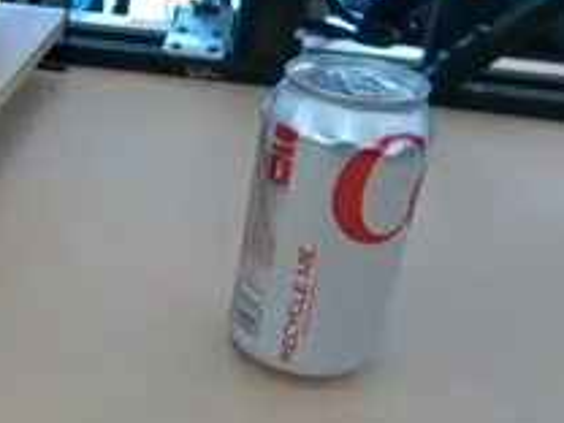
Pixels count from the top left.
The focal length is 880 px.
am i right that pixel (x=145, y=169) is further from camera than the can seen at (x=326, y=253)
yes
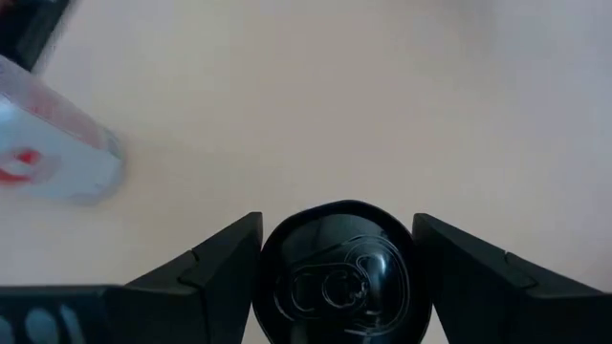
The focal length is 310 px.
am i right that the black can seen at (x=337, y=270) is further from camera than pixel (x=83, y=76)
no
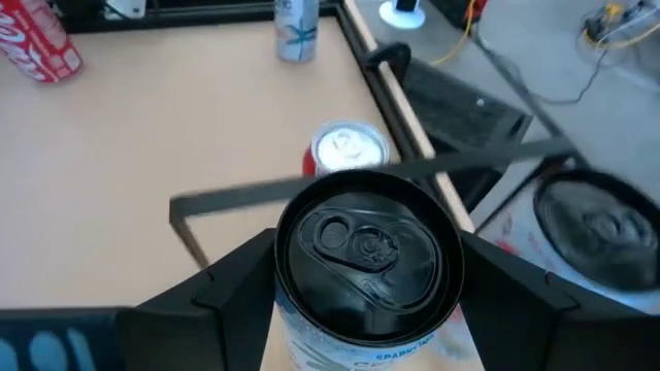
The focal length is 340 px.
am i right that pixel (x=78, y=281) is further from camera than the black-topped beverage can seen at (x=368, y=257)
yes
